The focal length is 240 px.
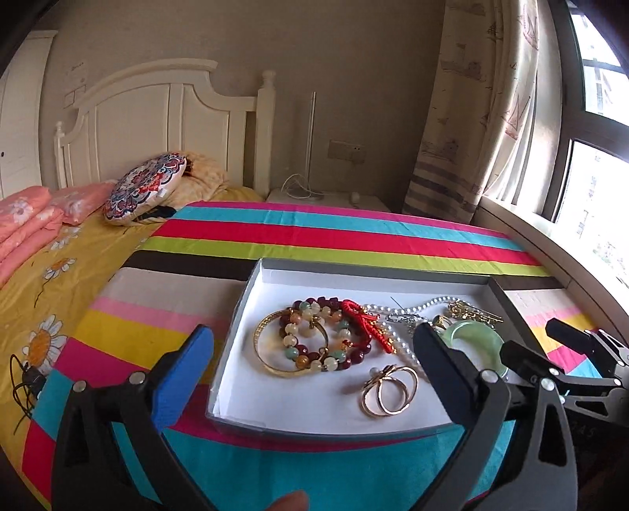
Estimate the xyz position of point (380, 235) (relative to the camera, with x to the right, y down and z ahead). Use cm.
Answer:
(11.3, -3.9, 40.2)

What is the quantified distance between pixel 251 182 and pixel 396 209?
2.332 feet

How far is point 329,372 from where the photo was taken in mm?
171

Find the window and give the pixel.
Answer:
(593,165)

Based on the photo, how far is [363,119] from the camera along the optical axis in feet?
3.136

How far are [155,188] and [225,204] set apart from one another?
38.0 centimetres

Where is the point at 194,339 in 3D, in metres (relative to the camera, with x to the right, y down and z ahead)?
(-0.051, 0.034, 0.090)

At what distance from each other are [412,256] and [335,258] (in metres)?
0.123

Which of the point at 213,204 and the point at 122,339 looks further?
the point at 213,204

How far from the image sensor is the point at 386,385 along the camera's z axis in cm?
16.3

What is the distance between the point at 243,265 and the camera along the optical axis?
0.287 meters

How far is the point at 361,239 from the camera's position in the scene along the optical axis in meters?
0.378

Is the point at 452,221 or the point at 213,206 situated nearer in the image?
the point at 213,206

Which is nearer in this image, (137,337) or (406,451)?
(406,451)

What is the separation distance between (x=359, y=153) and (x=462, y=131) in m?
0.493

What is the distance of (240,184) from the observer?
1.061 metres

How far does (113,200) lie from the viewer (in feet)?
2.067

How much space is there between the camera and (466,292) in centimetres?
26.2
